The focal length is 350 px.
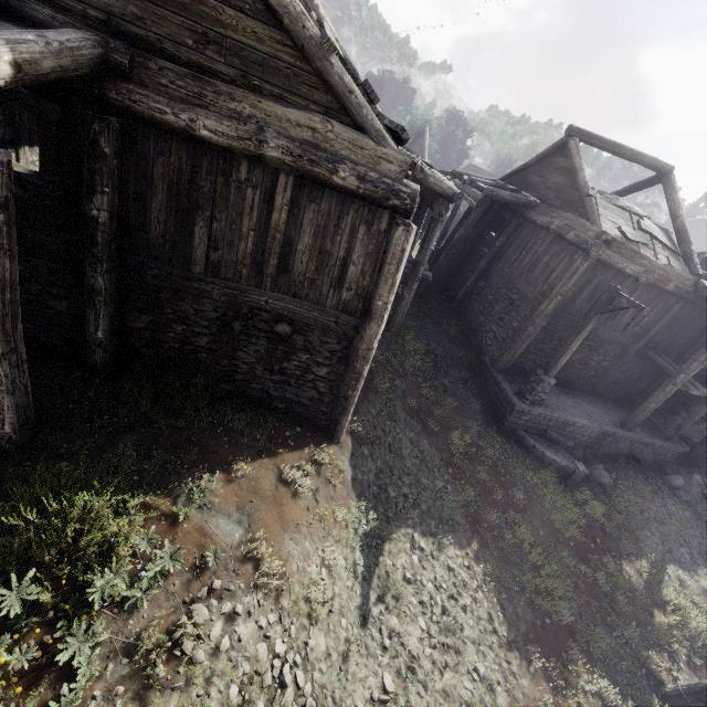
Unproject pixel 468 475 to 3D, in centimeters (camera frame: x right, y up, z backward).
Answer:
(361, -382, -1105)

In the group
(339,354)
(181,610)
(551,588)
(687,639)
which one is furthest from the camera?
(687,639)

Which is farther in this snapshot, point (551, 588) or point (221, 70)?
point (551, 588)

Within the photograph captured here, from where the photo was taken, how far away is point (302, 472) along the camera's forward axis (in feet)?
22.2

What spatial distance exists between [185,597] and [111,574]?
36.7 inches

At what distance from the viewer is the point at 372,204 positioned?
19.2 feet

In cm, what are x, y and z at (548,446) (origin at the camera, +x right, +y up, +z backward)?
(720, -345, -1305)

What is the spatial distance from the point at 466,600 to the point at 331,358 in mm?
6542

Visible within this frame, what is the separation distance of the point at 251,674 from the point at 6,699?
241cm

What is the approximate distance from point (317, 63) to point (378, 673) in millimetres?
9955

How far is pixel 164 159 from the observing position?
5.43 metres

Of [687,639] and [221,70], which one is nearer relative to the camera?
[221,70]

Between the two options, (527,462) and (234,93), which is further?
(527,462)

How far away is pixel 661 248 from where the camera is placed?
1330cm

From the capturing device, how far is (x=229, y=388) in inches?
294

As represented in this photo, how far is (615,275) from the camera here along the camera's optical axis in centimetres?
1283

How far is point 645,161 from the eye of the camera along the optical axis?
14.7 m

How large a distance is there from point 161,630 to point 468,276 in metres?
17.9

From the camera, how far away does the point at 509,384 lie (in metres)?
14.0

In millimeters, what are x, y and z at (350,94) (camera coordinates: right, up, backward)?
(-40, 3713, -5066)

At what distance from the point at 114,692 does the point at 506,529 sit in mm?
9609

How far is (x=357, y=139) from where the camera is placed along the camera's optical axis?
539cm

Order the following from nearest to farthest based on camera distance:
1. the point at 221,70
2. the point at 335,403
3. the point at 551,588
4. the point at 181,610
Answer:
the point at 181,610 → the point at 221,70 → the point at 335,403 → the point at 551,588
